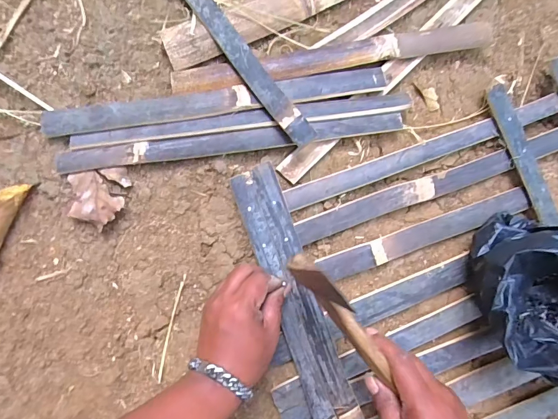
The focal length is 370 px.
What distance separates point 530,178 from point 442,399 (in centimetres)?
29.5

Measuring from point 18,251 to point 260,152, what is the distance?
0.294m

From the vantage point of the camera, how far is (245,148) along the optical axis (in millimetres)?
440

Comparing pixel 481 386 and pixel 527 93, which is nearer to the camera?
pixel 481 386

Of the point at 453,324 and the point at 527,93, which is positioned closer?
the point at 453,324

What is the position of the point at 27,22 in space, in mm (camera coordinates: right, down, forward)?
(-295, -219, 437)

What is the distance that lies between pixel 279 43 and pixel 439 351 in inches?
16.63

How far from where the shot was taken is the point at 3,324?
406mm

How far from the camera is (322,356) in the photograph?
1.397ft

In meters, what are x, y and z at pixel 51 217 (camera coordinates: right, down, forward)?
(-0.260, 0.010, 0.426)

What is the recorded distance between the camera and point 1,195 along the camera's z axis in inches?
16.06

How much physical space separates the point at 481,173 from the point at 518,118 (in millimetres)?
83

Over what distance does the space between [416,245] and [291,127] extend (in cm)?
20.3

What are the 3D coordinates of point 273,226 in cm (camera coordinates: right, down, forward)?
(-0.7, 2.0, 43.0)

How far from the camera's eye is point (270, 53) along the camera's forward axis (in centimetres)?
46.4

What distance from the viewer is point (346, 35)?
0.464m

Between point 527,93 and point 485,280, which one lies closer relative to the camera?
point 485,280

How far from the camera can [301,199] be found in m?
0.443

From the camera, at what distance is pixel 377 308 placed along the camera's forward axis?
1.444ft

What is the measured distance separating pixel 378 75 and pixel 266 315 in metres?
0.309

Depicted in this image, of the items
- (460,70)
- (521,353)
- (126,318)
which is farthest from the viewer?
(460,70)

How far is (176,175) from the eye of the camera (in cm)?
44.3

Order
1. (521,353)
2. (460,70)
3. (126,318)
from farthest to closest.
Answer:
1. (460,70)
2. (126,318)
3. (521,353)
